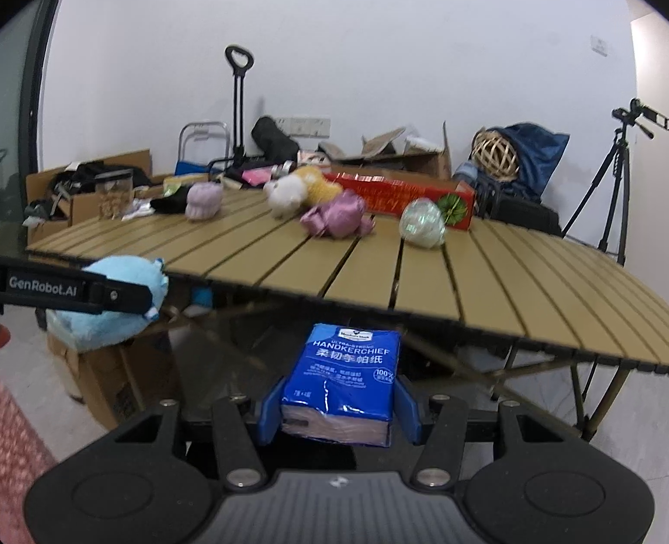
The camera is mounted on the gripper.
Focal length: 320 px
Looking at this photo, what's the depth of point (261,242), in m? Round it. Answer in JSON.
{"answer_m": 0.40}
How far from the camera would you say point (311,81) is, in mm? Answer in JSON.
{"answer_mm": 1209}
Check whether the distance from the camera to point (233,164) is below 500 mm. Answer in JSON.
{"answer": false}
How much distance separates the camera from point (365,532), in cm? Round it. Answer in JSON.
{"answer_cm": 4}
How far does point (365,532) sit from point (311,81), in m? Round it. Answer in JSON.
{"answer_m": 1.46}
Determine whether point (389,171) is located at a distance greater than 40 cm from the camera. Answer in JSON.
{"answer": true}
